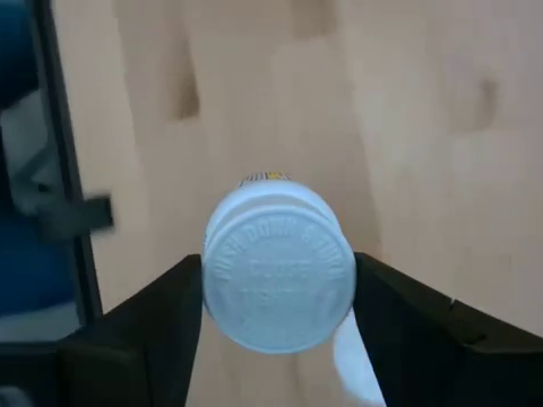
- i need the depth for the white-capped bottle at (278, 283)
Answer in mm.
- ~101 millimetres
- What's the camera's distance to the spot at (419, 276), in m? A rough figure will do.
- ~0.22 metres
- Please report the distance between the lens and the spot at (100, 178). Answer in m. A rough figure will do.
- ~0.24 metres
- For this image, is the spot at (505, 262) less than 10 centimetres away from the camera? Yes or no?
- no
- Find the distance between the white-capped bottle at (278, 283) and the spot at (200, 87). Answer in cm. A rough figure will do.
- ~17 centimetres
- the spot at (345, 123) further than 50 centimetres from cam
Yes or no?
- no
